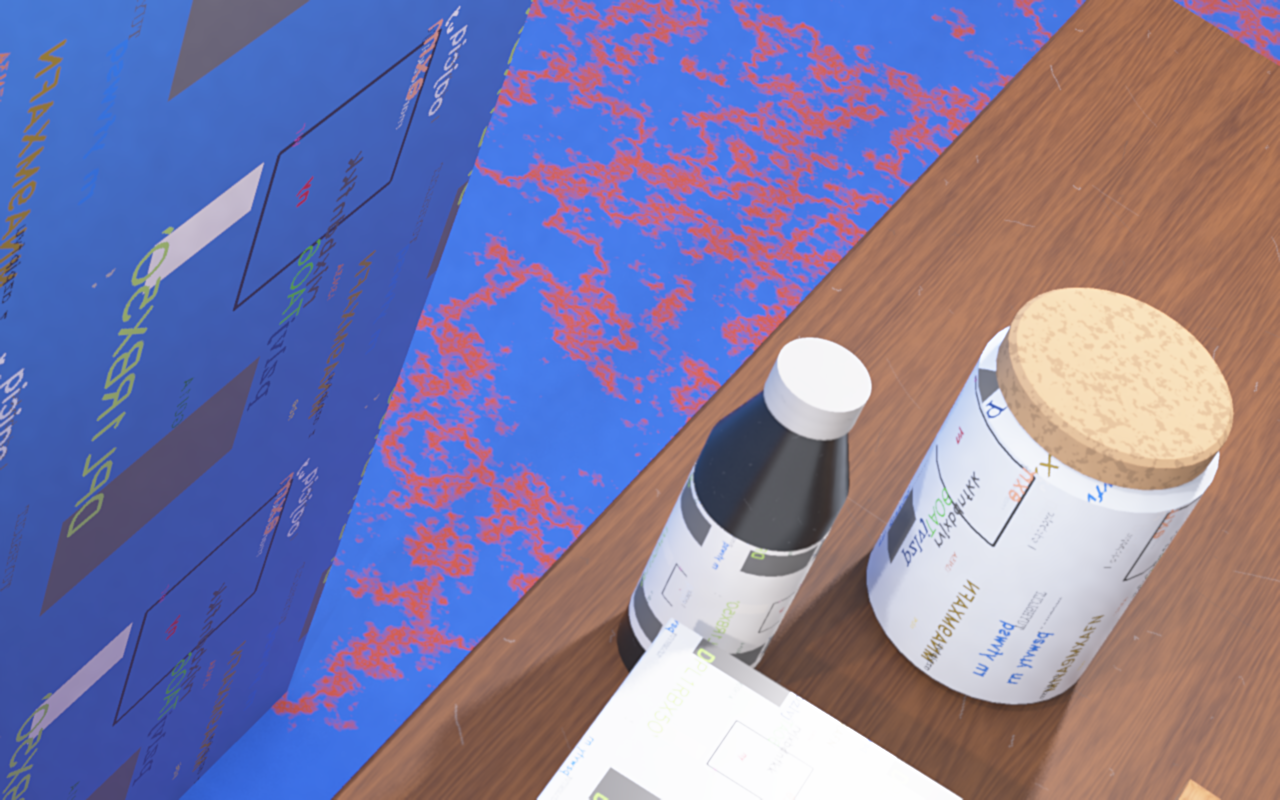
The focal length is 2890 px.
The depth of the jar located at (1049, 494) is 0.923 m.
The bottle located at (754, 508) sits 0.889 m from the camera.
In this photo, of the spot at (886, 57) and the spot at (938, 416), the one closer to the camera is the spot at (938, 416).
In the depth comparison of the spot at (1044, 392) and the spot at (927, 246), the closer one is the spot at (1044, 392).
